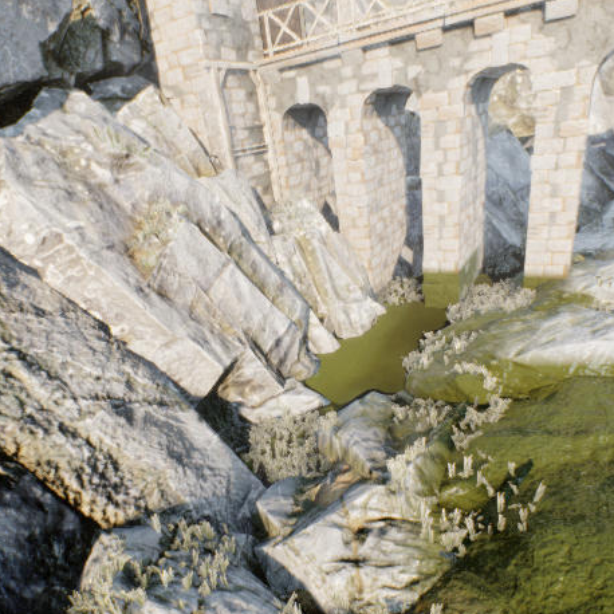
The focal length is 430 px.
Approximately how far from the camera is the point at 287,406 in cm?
1044

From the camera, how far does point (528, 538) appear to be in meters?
5.60

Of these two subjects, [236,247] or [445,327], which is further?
[445,327]

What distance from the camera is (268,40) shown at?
1397 cm

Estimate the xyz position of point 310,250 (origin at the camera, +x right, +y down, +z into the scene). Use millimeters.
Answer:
(114, -1853, 14288)

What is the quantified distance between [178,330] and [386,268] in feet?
32.3

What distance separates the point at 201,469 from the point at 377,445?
131 inches

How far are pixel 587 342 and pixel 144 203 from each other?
31.9ft

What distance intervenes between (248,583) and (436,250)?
11111 mm

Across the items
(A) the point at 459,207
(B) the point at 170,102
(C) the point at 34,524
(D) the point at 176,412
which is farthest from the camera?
(B) the point at 170,102

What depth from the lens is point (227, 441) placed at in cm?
927

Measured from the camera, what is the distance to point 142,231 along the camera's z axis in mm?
9224

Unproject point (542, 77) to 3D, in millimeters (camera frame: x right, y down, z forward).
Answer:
(5791, -5629, 10896)

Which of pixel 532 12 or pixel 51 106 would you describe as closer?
pixel 51 106

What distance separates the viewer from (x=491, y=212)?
62.1 feet

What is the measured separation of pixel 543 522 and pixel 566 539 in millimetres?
441

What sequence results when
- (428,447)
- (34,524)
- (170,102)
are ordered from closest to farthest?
(34,524) → (428,447) → (170,102)

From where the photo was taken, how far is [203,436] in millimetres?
8273

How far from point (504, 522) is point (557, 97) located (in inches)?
402

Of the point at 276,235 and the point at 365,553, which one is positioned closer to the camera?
the point at 365,553

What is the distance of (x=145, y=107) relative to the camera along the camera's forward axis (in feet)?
41.4

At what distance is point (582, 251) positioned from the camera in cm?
1467

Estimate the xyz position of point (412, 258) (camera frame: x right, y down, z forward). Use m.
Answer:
(4.32, -1.97, 17.73)
